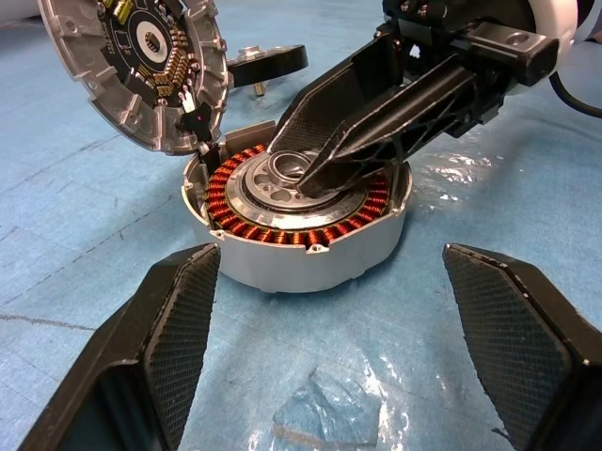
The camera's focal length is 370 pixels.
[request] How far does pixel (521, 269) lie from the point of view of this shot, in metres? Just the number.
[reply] 0.077
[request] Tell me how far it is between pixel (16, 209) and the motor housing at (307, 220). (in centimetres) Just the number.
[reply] 16.8
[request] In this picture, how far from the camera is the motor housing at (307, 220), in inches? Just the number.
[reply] 5.5
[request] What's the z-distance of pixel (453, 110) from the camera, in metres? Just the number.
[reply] 0.133
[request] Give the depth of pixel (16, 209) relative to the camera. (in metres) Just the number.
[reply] 0.199
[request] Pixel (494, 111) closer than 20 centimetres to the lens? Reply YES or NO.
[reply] YES
